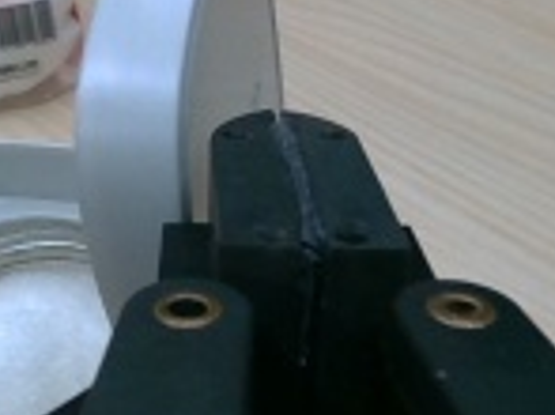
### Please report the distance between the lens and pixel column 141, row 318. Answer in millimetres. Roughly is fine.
70 millimeters

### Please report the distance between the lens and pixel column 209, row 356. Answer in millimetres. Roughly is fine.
66 millimeters

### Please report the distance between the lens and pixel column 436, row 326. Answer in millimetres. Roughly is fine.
72 millimeters

